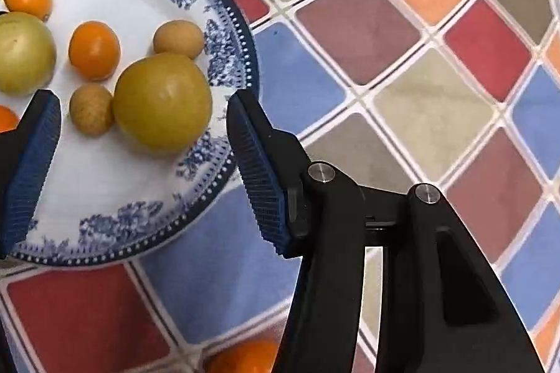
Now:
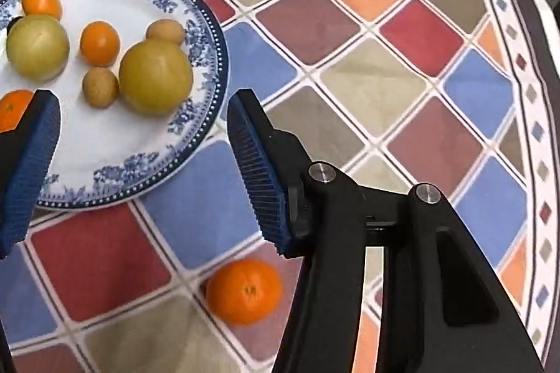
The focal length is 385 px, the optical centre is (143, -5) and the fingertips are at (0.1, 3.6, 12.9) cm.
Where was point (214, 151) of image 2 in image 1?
[232, 198]
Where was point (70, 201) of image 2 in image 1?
[50, 256]
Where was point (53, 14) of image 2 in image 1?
[38, 11]
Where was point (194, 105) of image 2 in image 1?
[212, 141]
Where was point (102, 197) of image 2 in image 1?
[88, 256]
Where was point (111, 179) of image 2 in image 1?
[100, 234]
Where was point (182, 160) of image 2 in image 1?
[192, 217]
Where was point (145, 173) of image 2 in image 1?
[144, 230]
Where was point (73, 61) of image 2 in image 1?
[62, 71]
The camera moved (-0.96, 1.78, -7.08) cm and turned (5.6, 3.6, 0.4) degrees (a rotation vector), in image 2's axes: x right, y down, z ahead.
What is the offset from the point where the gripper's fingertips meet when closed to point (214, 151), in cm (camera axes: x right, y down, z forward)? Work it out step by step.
Match in image 1: (232, 198)
Lens distortion: too large to triangulate
Depth by eye ≈ 23.4 cm
Right of the camera ≈ 4.6 cm
Down from the camera ≈ 10.2 cm
From the fingertips = (right, down, depth) - fingertips = (4.6, 10.2, 23.4) - (0.1, 3.6, 12.9) = (4.5, 6.6, 10.5) cm
Between the fingers? no
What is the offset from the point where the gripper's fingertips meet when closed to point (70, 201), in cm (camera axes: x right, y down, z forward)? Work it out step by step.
Match in image 1: (50, 256)
Lens distortion: too large to triangulate
Depth by eye ≈ 20.8 cm
Right of the camera ≈ -4.4 cm
Down from the camera ≈ 12.6 cm
From the fingertips = (right, down, depth) - fingertips = (-4.4, 12.6, 20.8) - (0.1, 3.6, 12.9) = (-4.5, 9.0, 7.9) cm
Between the fingers? no
